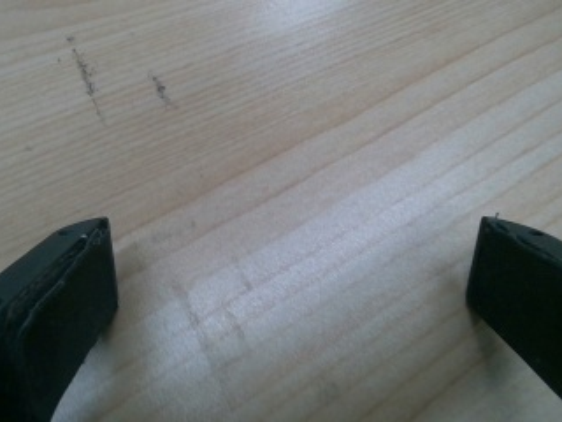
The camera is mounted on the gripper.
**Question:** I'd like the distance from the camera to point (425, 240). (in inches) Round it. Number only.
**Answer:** 4

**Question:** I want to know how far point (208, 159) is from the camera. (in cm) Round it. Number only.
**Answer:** 11

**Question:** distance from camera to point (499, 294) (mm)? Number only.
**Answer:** 82

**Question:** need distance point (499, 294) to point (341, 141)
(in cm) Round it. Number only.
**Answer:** 6

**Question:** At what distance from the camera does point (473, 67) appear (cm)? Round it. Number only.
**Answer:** 13

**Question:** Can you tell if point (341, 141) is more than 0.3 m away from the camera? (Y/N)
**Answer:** N

